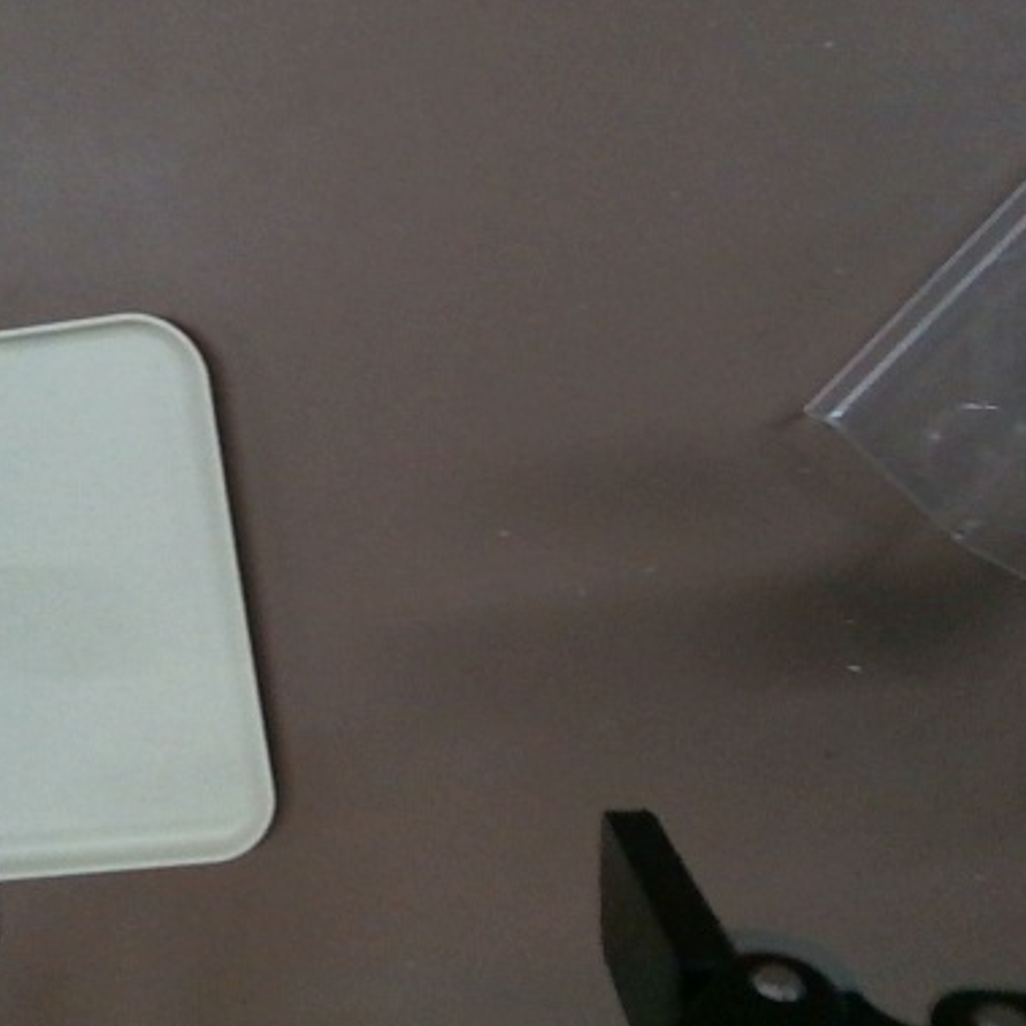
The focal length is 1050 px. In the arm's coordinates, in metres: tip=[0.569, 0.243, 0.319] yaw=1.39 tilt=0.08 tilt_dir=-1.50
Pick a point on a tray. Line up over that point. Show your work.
Tray: at (25, 472)
Spot straight below the gripper: (402, 470)
Gap right in the picture ≈ -0.179 m
Gap up in the picture ≈ 0.002 m
Picture right, in the arm's axes = (cos(yaw), sin(yaw)) = (cos(1.39), sin(1.39)) = (0.180, 0.984)
Picture up, in the arm's axes = (-sin(yaw), cos(yaw)) = (-0.984, 0.180)
Move = gap right · picture right + gap up · picture up = -0.179 · (0.180, 0.984) + 0.002 · (-0.984, 0.180) = (-0.034, -0.176) m
Goal = tip + move = (0.569, 0.243) + (-0.034, -0.176) = (0.535, 0.067) m
Distance to move = √((-0.034)² + (-0.176)²) = 0.179 m
Lined up before moving (within 0.02 m)? 0.179 ≥ 0.02, so no
